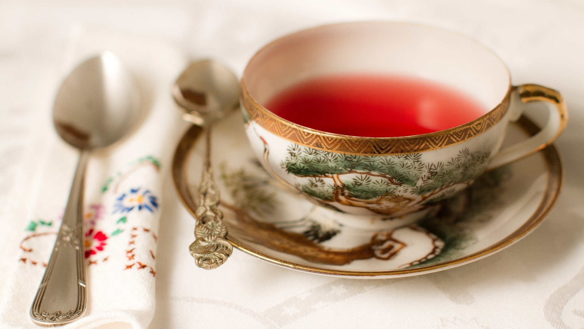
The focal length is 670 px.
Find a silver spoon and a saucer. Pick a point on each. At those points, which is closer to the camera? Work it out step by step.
Silver spoon: at (86, 129), depth ≈ 28.5 cm
Saucer: at (359, 247), depth ≈ 22.3 cm
Compare the depths: 22.3 < 28.5
Answer: saucer
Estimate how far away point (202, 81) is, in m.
0.30
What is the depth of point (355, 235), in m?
0.23
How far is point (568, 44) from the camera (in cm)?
27.3
